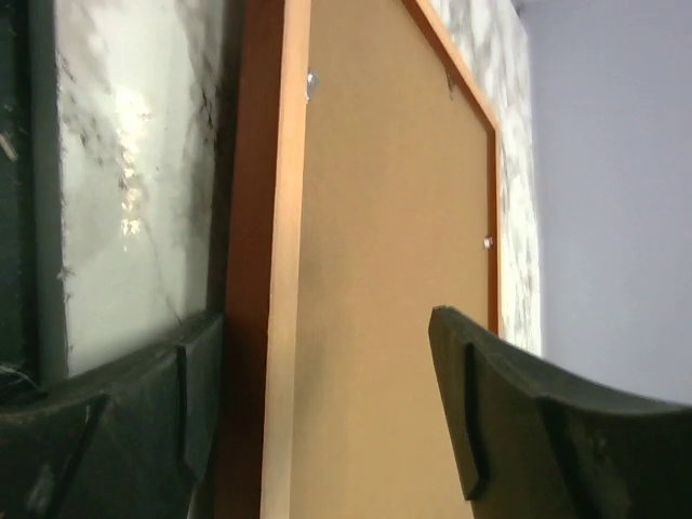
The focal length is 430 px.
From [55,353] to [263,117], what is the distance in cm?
9.2

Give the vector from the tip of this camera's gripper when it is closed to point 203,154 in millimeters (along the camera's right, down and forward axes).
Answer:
(-46, -59, 4)

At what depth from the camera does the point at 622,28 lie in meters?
0.651

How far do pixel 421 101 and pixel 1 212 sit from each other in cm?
23.7

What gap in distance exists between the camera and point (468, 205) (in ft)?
1.184

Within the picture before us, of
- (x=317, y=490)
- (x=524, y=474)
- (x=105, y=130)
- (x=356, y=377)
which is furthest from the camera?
(x=356, y=377)

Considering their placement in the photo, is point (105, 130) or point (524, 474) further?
point (105, 130)

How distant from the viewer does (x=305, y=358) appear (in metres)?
0.168

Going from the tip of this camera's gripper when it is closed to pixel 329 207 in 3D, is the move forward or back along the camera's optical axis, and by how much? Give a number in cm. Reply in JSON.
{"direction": "forward", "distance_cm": 3.8}

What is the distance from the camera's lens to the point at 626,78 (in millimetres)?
649

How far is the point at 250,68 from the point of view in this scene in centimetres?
14.7

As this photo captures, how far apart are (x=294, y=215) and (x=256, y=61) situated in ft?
0.184

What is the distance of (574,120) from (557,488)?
0.760m

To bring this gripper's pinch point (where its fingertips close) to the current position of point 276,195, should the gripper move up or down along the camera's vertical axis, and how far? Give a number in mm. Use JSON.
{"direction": "up", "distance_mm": 41}

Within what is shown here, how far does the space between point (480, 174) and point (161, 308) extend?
0.325 metres

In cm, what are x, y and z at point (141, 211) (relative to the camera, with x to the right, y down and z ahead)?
(-6.5, -1.6, 13.3)

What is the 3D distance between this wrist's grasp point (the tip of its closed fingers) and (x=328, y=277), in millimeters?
37

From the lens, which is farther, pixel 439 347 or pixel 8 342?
pixel 439 347

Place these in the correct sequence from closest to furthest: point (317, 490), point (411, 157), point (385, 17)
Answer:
1. point (317, 490)
2. point (385, 17)
3. point (411, 157)

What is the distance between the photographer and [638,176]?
0.643 m

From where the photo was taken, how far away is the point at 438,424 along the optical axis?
28.4cm

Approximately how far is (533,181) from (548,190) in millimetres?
41

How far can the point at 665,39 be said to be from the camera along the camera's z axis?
0.622m

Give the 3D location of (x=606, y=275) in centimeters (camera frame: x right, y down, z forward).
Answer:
(41.0, 2.1, 67.1)

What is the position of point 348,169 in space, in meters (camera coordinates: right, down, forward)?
(0.000, -0.044, 0.201)

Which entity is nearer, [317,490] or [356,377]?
[317,490]

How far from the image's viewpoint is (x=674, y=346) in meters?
0.623
